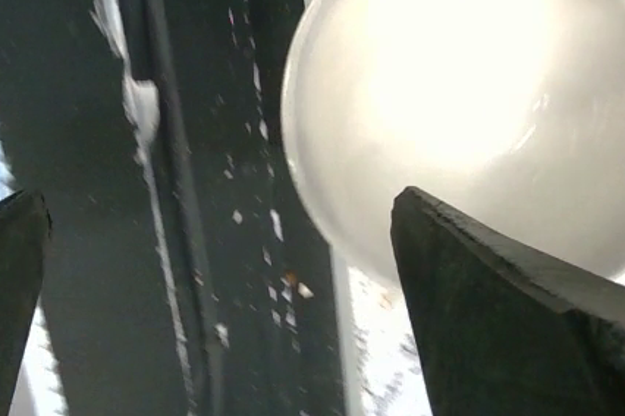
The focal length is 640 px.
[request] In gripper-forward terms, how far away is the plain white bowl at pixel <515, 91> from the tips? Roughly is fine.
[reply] 0.06 m
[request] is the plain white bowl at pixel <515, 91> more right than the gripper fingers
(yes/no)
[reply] yes
